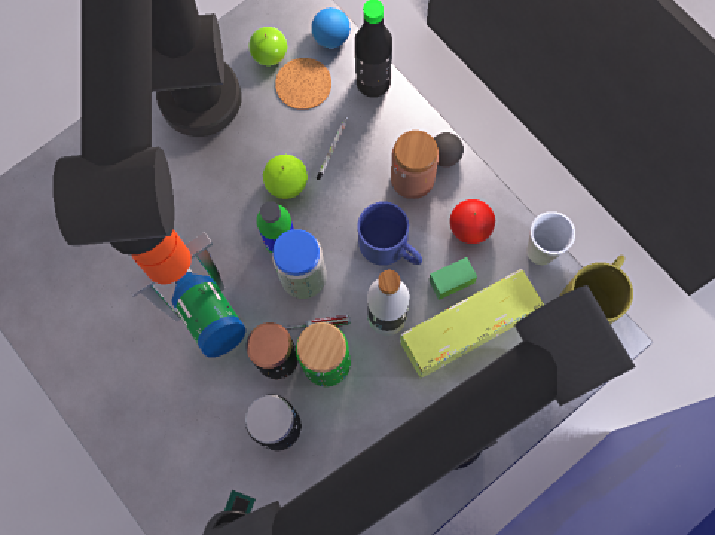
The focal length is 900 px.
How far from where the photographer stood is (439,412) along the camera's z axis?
0.757m

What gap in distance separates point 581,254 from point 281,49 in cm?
93.1

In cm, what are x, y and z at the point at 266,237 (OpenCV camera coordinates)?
(-13.7, -4.6, 135.7)

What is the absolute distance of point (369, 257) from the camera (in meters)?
1.423

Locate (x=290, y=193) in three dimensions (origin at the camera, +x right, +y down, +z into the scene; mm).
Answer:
(-107, -117, 1431)

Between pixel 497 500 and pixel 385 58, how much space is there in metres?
1.017

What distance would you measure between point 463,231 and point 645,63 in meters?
0.489

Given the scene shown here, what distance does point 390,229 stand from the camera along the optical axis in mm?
1452

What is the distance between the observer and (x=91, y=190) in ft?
3.302

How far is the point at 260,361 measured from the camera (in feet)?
4.202

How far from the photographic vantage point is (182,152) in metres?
1.499

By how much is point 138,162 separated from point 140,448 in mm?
536

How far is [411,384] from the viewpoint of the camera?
54.75 inches

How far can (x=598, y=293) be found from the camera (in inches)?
55.83
